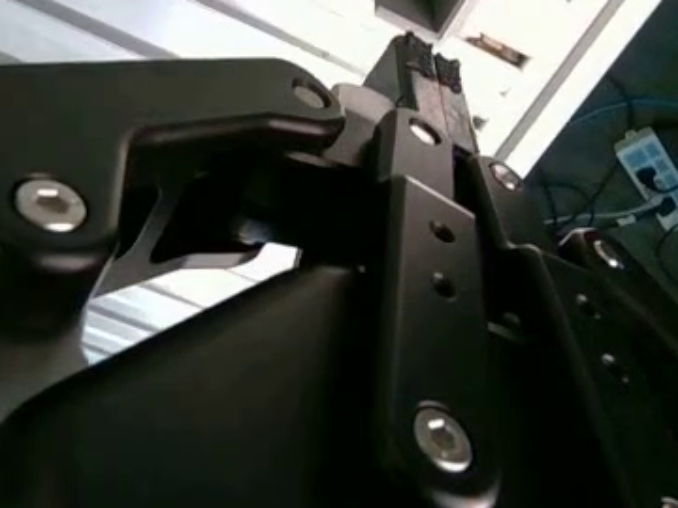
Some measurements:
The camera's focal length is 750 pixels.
[request] Estimate the distance from the camera to pixel (275, 111). Give it in mm. Answer in JSON.
[reply] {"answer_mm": 110}
[request] Seen from the camera, which is farther off, pixel (673, 418) or pixel (518, 164)? Answer in JSON.
[reply] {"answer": "pixel (518, 164)"}
[request] Hey, which is nearer the camera, pixel (330, 373) or pixel (234, 63)? Answer in JSON.
[reply] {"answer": "pixel (330, 373)"}
[request] Guess how far pixel (64, 431) is from the lens. Give it in mm. Answer in JSON.
[reply] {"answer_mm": 61}
[request] Report the point-to-point distance between pixel (64, 431) and pixel (275, 111). Give it in mm. Answer in JSON.
[reply] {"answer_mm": 61}
[request] What depth would a depth sensor at the camera report for pixel (25, 192)? Give it in mm. Answer in JSON.
[reply] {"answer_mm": 75}
